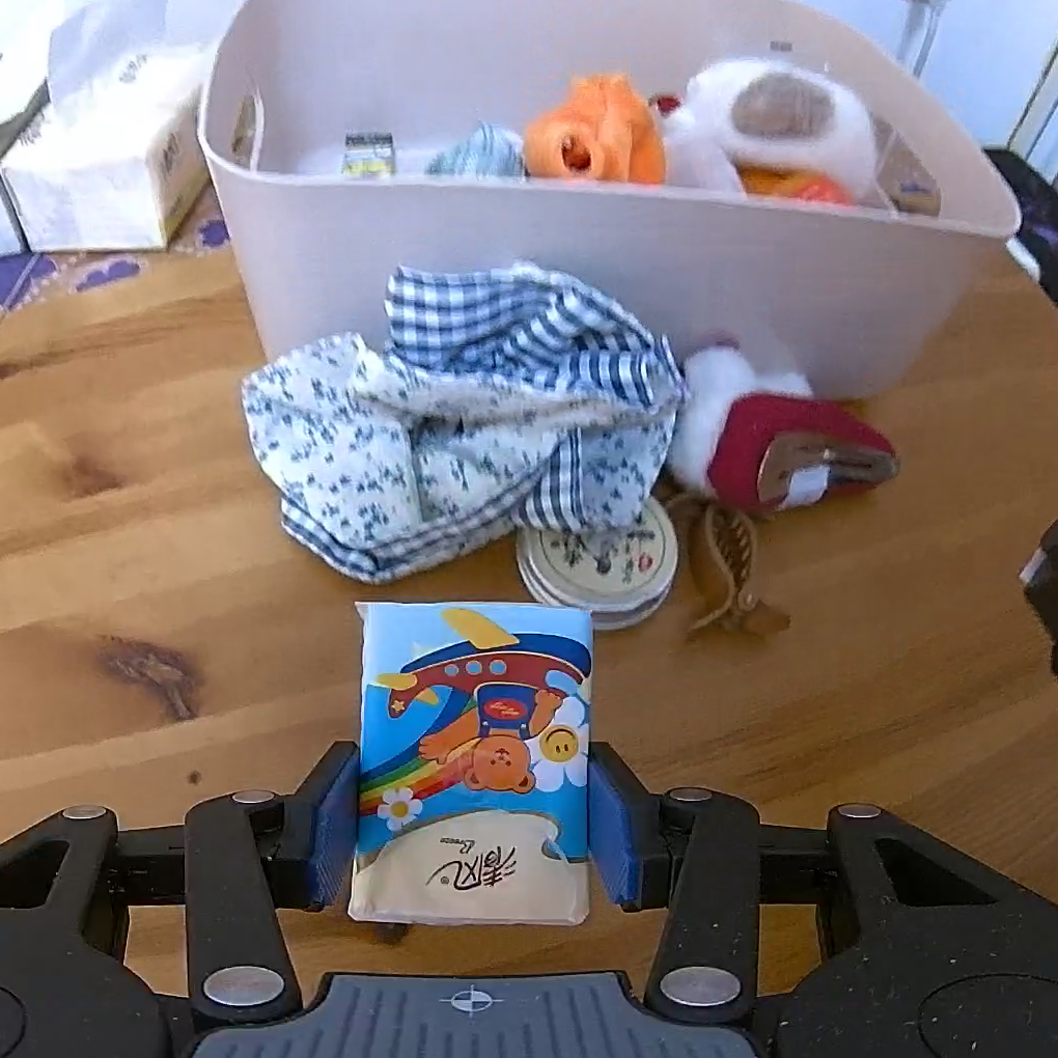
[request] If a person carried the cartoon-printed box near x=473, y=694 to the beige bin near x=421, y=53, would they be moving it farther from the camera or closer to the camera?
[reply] farther
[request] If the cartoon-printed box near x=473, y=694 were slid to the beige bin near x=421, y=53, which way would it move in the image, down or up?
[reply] up
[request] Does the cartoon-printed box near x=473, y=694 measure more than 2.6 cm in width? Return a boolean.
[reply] True
